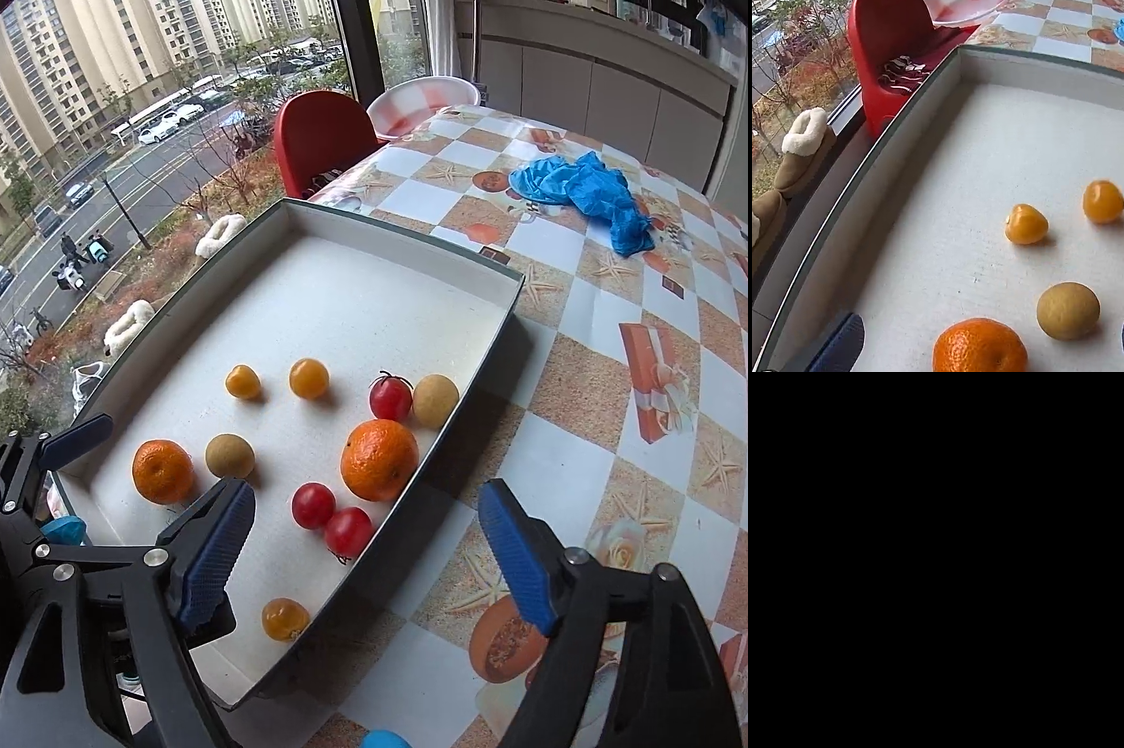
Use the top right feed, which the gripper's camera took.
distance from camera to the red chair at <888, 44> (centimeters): 81.6
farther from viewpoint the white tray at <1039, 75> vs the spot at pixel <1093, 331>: white tray at <1039, 75>
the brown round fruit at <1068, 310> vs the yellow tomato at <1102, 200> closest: brown round fruit
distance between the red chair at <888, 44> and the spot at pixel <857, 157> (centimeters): 35.7
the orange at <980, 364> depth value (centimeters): 9.1
